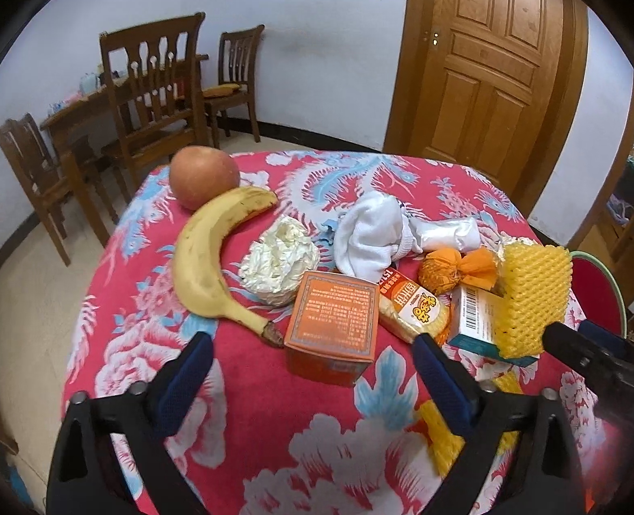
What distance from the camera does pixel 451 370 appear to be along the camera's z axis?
0.239 feet

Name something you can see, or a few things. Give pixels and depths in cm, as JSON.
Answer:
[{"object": "red floral tablecloth", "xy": [243, 372], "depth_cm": 14.0}, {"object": "yellow snack packet", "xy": [413, 306], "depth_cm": 15.6}, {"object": "apple", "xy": [203, 176], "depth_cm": 20.8}, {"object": "orange wrapper", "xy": [455, 267], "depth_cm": 18.1}, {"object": "orange box", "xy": [332, 319], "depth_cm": 12.2}, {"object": "small white box", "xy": [477, 317], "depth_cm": 15.4}]

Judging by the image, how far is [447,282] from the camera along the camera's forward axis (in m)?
0.171

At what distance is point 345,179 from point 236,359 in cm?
24.4

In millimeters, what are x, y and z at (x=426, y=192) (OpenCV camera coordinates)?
(145, -87, 302)

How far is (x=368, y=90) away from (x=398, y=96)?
0.607 feet

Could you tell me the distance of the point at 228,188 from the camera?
8.83 inches

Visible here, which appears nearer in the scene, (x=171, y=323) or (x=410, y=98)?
(x=171, y=323)

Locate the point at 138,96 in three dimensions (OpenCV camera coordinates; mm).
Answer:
(-627, -576, 571)

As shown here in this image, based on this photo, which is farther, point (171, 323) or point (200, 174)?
point (200, 174)

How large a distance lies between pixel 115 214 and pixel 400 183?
1.383 meters

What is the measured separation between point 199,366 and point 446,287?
17.0 cm

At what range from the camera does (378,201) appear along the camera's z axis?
0.491 ft

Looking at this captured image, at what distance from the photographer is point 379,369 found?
147 mm

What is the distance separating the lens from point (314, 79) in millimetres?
1281

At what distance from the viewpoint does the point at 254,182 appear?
287 mm

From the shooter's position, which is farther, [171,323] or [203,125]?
[203,125]

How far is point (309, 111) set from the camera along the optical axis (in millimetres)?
1462
